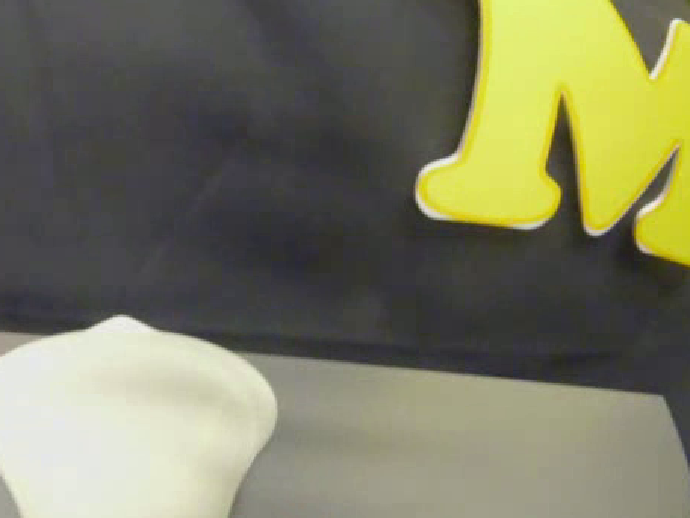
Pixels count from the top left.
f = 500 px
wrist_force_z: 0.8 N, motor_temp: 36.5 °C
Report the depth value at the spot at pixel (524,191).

346 mm

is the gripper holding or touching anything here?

No gripper fingers can be made out for certain, so I can't see it holding or touching anything.

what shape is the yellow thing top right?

A chunky letter M

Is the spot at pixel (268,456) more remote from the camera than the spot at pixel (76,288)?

No

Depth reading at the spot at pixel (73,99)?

287 mm

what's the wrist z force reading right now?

The wrist z force reads 0.8 N.

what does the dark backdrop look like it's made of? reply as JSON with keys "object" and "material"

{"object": "dark backdrop", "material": "fabric"}

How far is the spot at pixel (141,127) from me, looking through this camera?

309 mm

